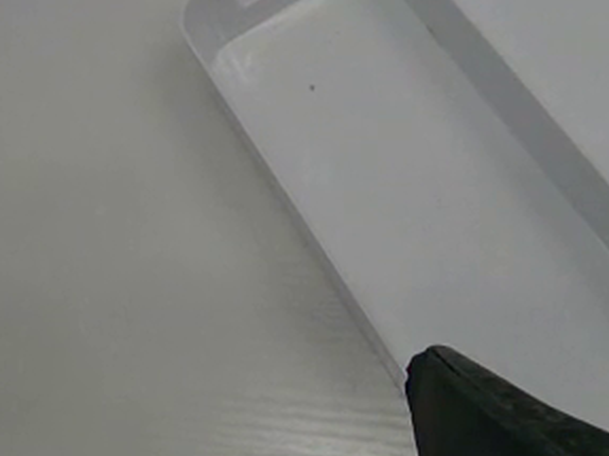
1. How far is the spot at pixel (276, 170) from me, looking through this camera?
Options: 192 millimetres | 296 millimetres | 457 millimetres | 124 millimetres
296 millimetres
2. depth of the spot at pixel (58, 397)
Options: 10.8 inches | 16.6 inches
10.8 inches
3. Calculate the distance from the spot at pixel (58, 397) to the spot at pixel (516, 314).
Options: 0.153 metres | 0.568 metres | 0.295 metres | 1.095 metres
0.153 metres
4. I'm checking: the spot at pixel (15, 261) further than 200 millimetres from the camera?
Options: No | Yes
Yes
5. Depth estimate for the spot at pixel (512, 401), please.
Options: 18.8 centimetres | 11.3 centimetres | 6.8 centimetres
11.3 centimetres
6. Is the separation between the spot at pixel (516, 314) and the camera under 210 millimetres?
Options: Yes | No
No
